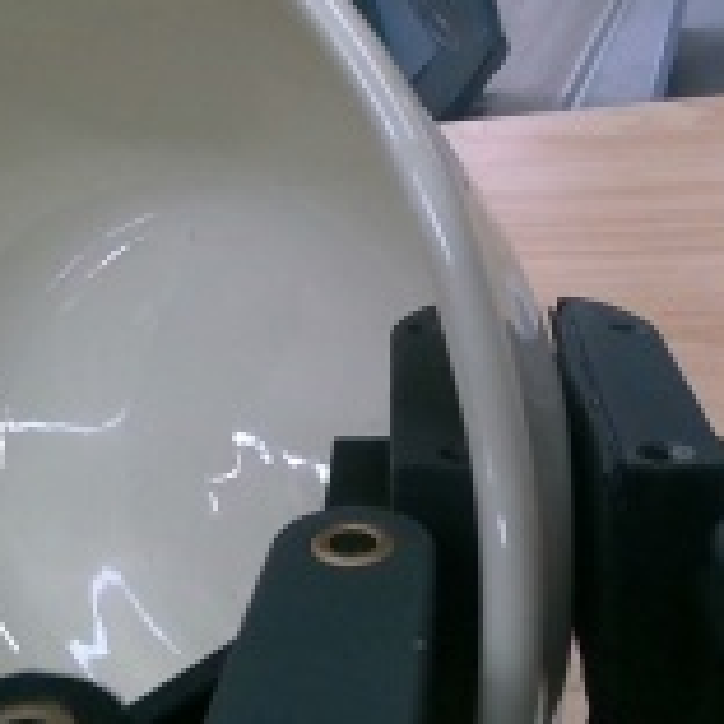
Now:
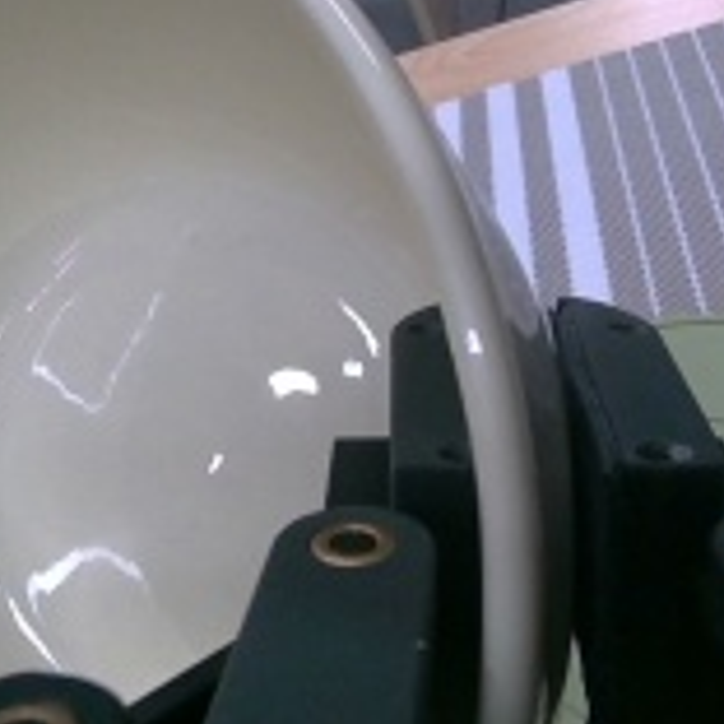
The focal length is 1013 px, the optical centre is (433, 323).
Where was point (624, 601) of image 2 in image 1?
on the gripper
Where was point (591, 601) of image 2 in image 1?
on the gripper
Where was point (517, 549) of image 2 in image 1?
moved
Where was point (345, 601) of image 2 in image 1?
on the gripper
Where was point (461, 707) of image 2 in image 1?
on the gripper
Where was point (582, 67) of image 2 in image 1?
out of view
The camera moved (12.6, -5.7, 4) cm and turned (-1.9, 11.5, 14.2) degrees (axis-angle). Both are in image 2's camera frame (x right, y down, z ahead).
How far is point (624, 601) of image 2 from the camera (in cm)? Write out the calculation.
In image 1: it moves with the camera, so can't triangulate
Depth by eye ≈ 7.6 cm
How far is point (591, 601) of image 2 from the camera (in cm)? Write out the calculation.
In image 1: it moves with the camera, so can't triangulate
Depth by eye ≈ 7.9 cm
